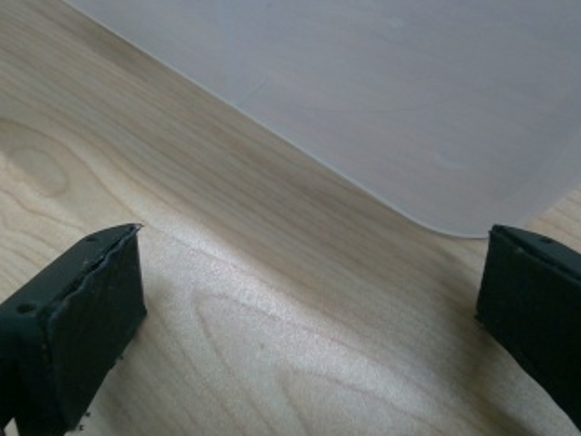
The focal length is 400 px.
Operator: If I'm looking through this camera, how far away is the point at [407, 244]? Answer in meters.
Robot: around 0.108 m
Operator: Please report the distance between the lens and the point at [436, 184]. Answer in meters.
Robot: around 0.118 m
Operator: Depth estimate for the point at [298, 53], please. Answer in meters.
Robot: around 0.142 m
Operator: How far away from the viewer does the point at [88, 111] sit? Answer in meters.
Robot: around 0.128 m
